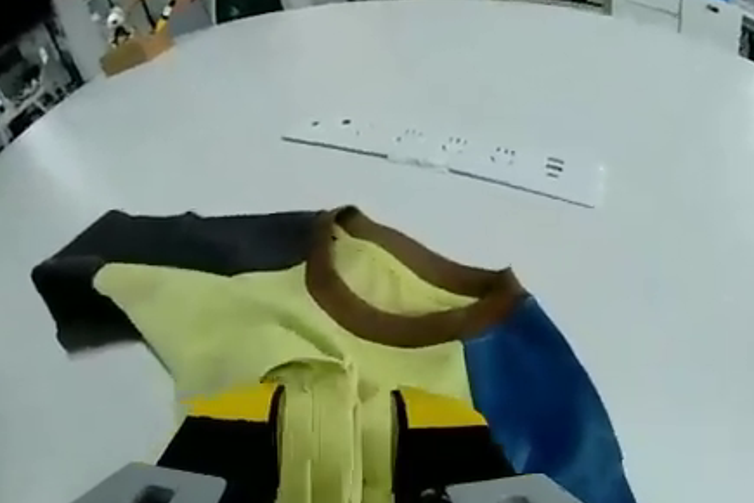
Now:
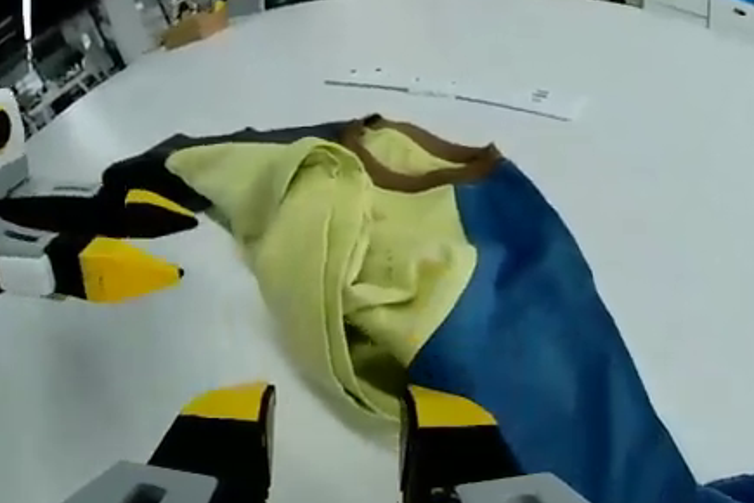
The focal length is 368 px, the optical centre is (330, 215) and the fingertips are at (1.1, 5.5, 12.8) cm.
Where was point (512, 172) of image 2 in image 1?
[536, 316]
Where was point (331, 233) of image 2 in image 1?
[316, 490]
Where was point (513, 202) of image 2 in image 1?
[538, 363]
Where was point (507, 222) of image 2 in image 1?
[529, 396]
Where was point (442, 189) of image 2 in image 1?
[448, 348]
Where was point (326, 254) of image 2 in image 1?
out of view
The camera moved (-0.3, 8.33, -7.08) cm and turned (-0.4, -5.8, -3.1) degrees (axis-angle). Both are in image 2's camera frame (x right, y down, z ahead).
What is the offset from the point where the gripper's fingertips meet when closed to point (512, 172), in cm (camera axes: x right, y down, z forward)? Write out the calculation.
Match in image 1: (536, 316)
Lens distortion: too large to triangulate
Depth ≈ 21.8 cm
Right of the camera ≈ 11.8 cm
Down from the camera ≈ -2.8 cm
From the fingertips = (right, down, depth) − fingertips = (11.8, -2.8, 21.8) − (1.1, 5.5, 12.8) = (10.7, -8.3, 9.0) cm
Would closing now pinch that exact spot? no
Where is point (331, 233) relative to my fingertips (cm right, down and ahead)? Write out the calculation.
Match in image 1: (316, 490)
Lens distortion: too large to triangulate
Depth ≈ 15.9 cm
Right of the camera = (x − centre x) × depth / focal length = (331 − 330) × 15.9 / 368 = 0.0 cm
Down from the camera = (y − centre y) × depth / focal length = (233 − 215) × 15.9 / 368 = 0.8 cm
From the fingertips = (right, down, depth) − fingertips = (0.0, 0.8, 15.9) − (1.1, 5.5, 12.8) = (-1.1, -4.7, 3.1) cm
Would closing now pinch that exact spot? no
